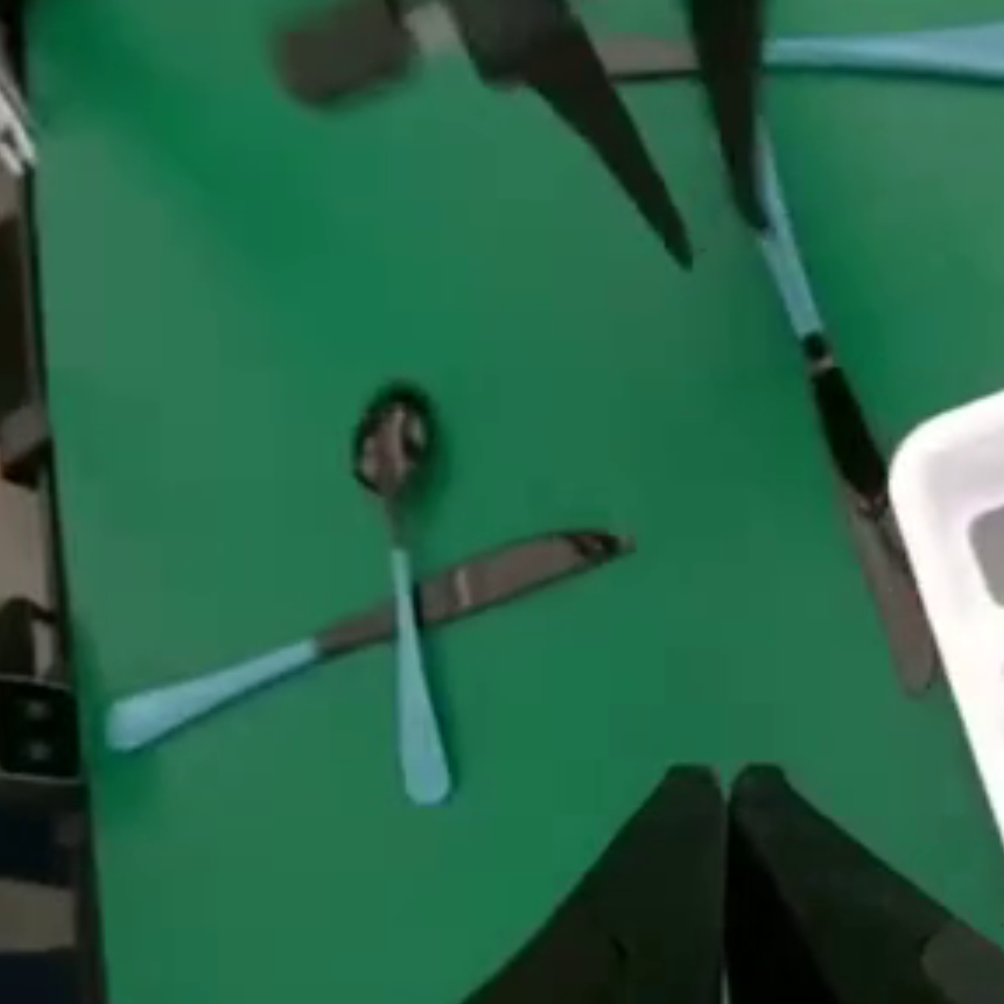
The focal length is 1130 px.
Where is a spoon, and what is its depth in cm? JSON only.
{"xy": [393, 432], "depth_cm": 44.6}
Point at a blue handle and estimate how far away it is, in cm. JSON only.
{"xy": [155, 711], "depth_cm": 46.2}
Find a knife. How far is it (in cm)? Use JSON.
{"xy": [543, 557], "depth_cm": 41.4}
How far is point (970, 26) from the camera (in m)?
0.407
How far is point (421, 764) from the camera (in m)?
0.412
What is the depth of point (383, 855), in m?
0.412
